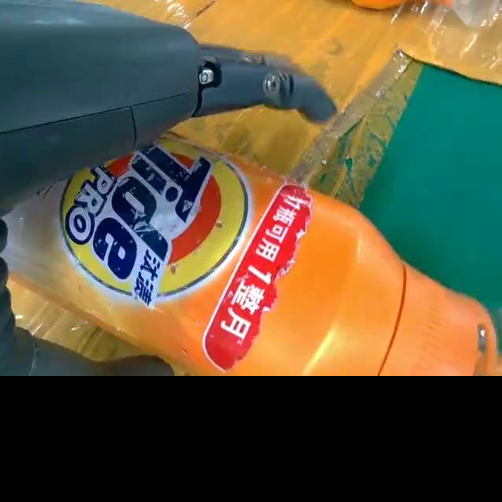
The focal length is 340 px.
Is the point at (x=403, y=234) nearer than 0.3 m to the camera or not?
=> Yes
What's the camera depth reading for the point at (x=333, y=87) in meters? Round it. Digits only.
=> 0.22
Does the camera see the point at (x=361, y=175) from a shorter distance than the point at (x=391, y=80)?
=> Yes
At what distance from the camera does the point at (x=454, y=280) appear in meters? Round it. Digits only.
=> 0.16
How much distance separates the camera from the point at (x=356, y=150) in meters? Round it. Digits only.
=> 0.20
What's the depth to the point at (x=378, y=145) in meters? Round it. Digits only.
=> 0.20
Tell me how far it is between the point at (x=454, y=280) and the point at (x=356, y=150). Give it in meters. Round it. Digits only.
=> 0.08
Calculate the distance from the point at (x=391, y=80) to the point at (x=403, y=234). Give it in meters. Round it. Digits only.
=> 0.11
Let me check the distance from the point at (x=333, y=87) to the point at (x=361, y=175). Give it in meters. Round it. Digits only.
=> 0.06
